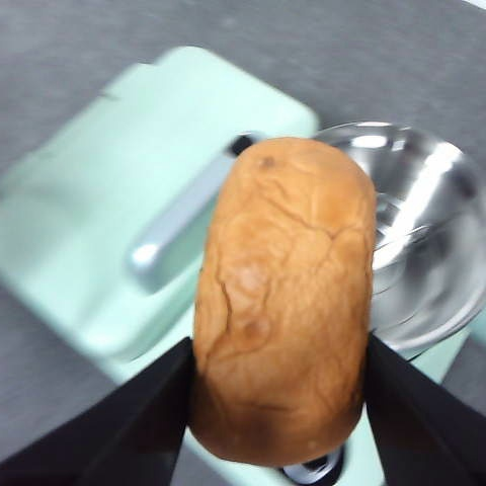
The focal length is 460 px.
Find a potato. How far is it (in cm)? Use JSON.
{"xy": [282, 298], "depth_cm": 10.3}
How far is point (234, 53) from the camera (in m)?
0.535
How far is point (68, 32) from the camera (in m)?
0.549
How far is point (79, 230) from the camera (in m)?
0.342
